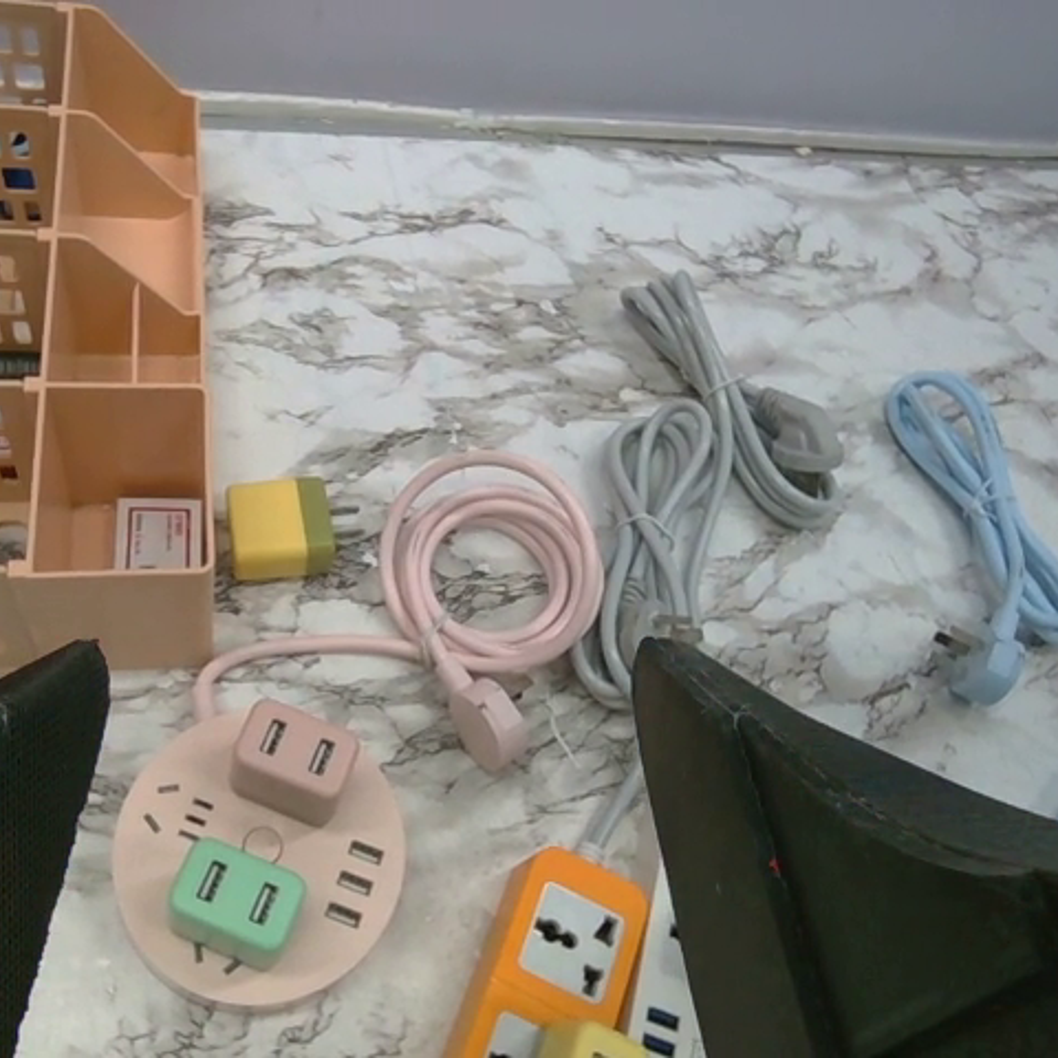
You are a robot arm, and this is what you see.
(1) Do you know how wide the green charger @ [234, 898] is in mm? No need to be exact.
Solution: 39 mm
